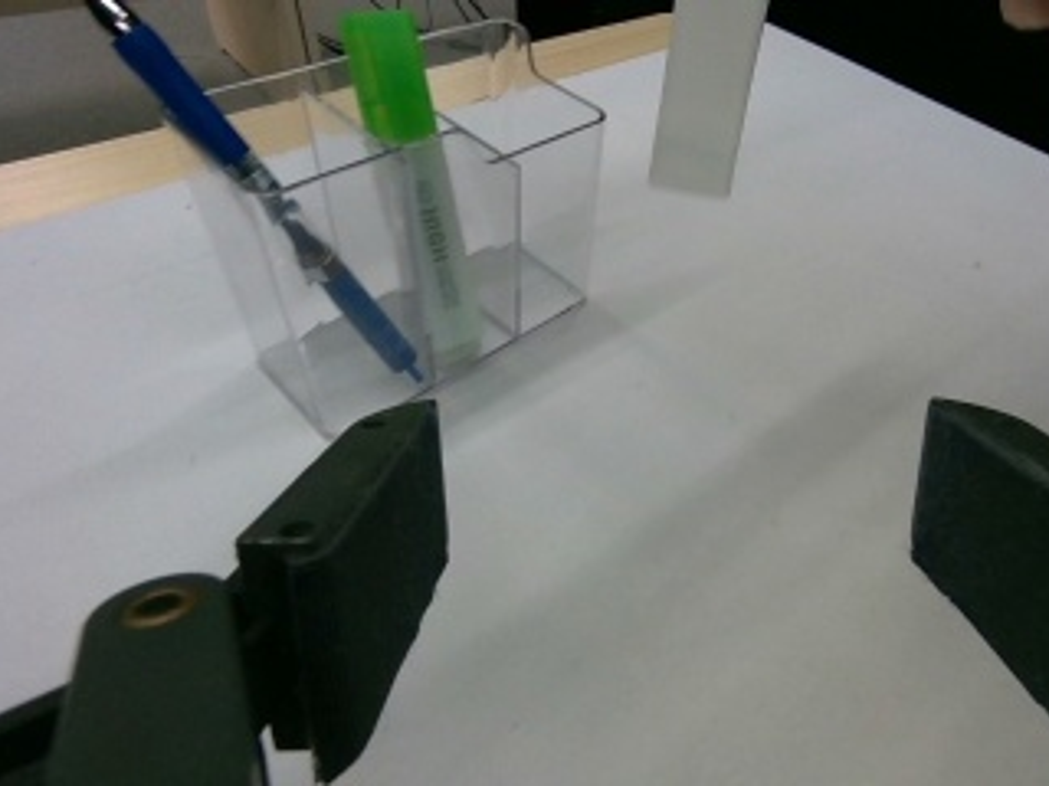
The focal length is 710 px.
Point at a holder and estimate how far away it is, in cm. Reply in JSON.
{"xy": [506, 165], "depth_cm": 23.0}
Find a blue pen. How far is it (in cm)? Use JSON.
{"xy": [142, 47], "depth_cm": 18.7}
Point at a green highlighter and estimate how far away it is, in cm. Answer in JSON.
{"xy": [381, 44], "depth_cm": 22.6}
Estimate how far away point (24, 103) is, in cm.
161.5
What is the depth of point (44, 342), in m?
0.27
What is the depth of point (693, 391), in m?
0.28
